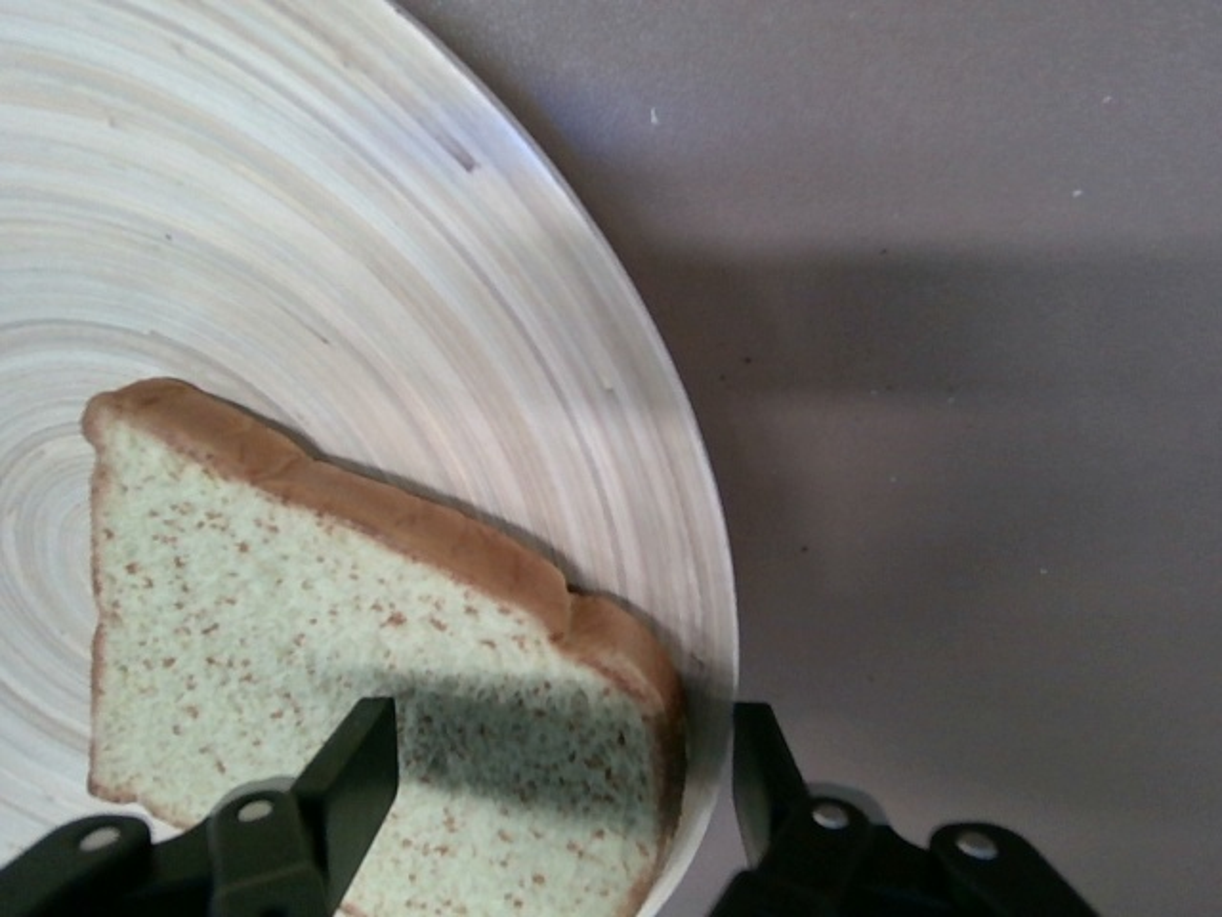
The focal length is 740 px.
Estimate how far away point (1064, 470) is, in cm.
15.9
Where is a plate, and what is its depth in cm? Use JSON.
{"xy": [273, 205], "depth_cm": 13.7}
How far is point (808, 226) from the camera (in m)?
0.146
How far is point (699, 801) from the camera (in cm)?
16.2
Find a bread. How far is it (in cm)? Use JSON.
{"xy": [277, 587], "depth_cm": 15.8}
